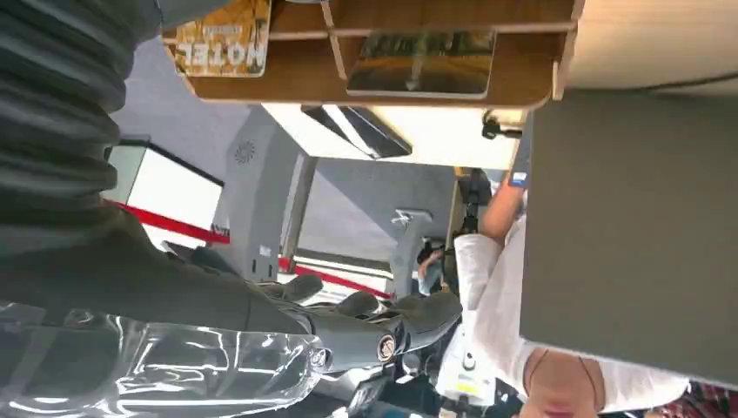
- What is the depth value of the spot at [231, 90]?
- It's about 20.2 cm away.
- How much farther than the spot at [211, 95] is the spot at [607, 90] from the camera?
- My estimate is 14.1 cm.
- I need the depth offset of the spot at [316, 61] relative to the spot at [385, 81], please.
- The spot at [316, 61] sits 5.6 cm further back.
